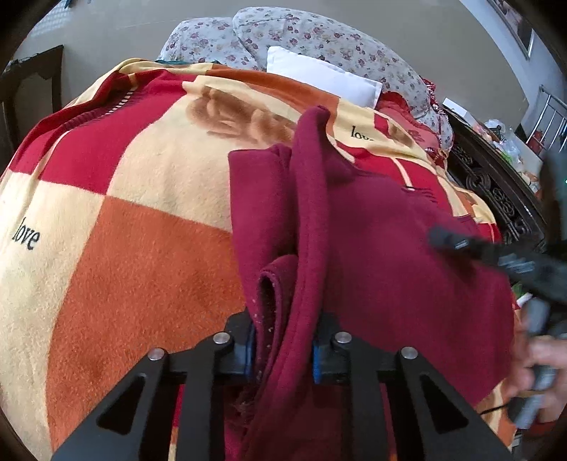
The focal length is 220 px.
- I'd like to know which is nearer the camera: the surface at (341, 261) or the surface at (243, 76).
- the surface at (341, 261)
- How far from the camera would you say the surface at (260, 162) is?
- 12.8 cm
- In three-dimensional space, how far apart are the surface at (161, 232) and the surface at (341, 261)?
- 12.2 cm
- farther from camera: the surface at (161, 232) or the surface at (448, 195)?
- the surface at (448, 195)
